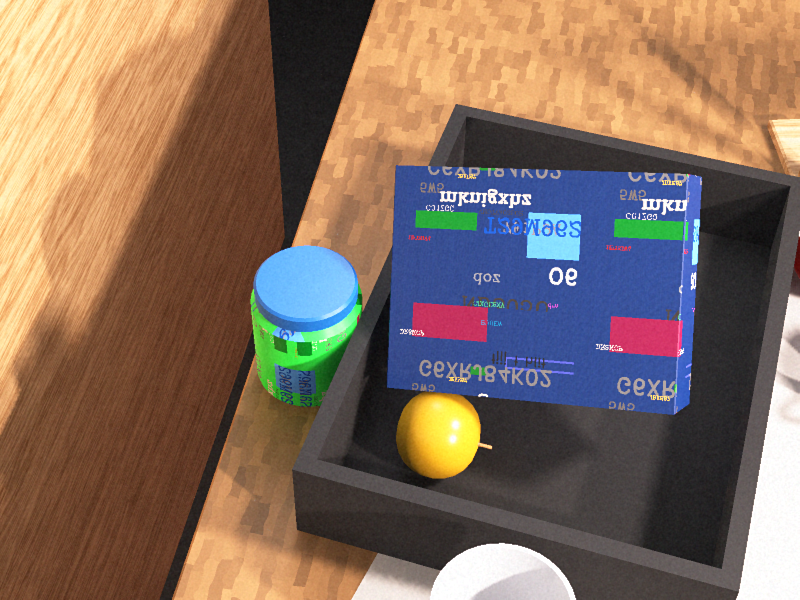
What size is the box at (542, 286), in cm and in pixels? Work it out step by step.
Physical size ≈ 21.3 cm
Endpoints: (391, 278), (694, 295)
Size in pixels = √((694 − 391)² + (295 − 278)²) = 303 px
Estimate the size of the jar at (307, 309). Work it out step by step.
Physical size ≈ 12.2 cm
Endpoints: (307, 246), (307, 406)
Size in pixels = 406 − 246 = 160 px
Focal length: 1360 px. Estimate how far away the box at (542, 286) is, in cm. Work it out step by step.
Depth = focal length × physical size / size in pixels = 1360 × 21.3 / 303 = 95.6 cm
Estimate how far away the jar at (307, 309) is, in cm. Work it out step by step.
Depth = focal length × physical size / size in pixels = 1360 × 12.2 / 160 = 103.7 cm
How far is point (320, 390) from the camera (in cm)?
102.3
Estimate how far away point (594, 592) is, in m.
0.91
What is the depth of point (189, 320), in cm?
177.8
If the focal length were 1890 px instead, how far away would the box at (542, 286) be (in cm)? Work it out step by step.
Depth = focal length × physical size / size in pixels = 1890 × 21.3 / 303 = 132.9 cm
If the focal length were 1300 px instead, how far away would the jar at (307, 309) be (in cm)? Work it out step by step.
Depth = focal length × physical size / size in pixels = 1300 × 12.2 / 160 = 99.1 cm
